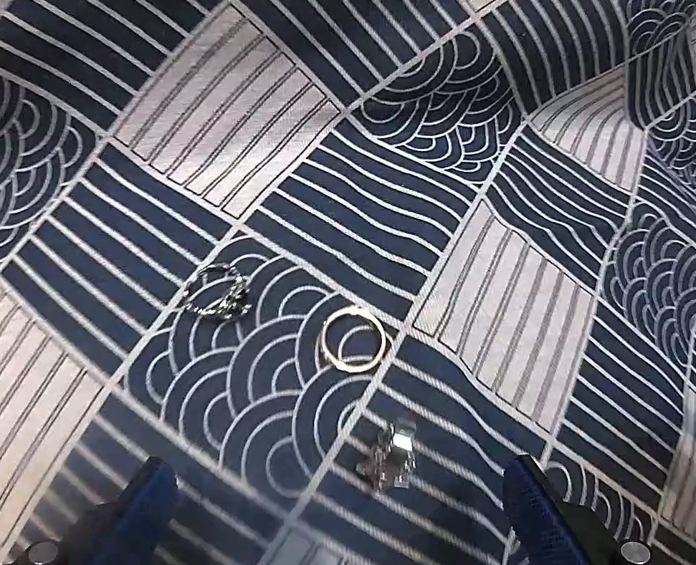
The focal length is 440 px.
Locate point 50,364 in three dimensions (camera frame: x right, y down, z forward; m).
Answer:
(-0.104, 0.025, 0.127)

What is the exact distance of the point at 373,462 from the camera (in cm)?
13.3

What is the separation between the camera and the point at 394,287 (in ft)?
0.532

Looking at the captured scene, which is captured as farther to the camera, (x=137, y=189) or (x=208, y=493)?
(x=137, y=189)

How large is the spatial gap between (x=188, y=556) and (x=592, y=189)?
0.810ft

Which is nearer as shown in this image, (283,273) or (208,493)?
(208,493)

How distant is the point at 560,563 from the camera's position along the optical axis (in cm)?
7.1

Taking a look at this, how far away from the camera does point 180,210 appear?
6.39 inches

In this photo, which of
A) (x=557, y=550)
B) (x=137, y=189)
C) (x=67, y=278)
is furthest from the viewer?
(x=137, y=189)

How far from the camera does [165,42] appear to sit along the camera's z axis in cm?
14.5

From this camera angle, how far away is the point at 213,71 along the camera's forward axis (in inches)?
6.28

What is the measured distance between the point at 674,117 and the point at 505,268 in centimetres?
21.1

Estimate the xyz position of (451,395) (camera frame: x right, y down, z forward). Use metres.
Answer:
(0.037, 0.039, 0.148)

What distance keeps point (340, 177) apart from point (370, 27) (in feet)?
0.225

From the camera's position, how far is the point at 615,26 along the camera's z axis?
0.562ft

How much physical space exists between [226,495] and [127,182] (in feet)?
0.423

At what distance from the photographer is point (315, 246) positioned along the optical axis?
164 mm
